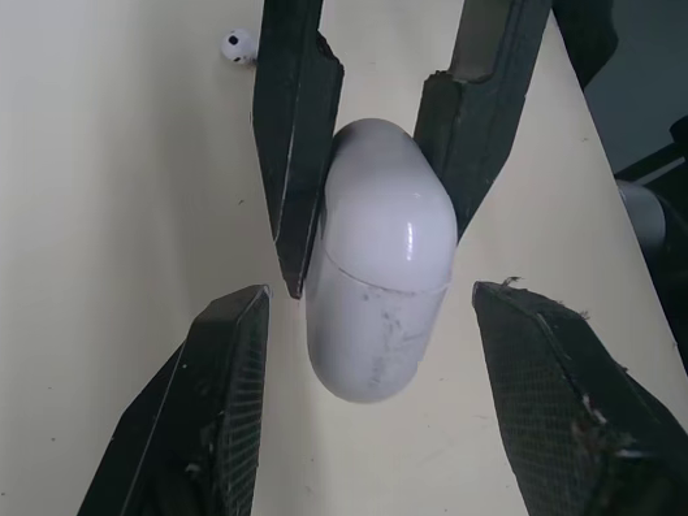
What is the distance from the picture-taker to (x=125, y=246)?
190 mm

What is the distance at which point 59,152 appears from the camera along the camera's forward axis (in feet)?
0.652

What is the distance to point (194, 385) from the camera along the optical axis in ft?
0.222

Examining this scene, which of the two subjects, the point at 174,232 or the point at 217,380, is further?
the point at 174,232

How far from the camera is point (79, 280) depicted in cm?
18.2

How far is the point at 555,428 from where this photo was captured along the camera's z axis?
6.9cm

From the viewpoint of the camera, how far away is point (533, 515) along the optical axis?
0.252 ft

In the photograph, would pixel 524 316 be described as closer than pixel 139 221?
Yes

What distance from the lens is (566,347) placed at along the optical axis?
0.070m

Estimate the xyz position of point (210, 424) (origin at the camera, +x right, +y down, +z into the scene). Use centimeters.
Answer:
(-1.6, 2.0, 6.2)

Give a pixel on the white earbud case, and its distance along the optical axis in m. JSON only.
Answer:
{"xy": [381, 285], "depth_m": 0.076}

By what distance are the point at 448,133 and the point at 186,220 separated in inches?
5.36

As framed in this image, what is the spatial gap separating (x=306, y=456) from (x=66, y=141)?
0.502 ft

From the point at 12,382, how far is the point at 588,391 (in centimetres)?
17.3

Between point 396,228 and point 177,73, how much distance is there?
18.4cm

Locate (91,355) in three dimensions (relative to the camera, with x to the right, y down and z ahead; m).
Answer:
(-0.086, 0.033, 0.173)

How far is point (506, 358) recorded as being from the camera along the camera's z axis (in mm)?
84

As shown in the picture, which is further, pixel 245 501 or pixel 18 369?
pixel 18 369
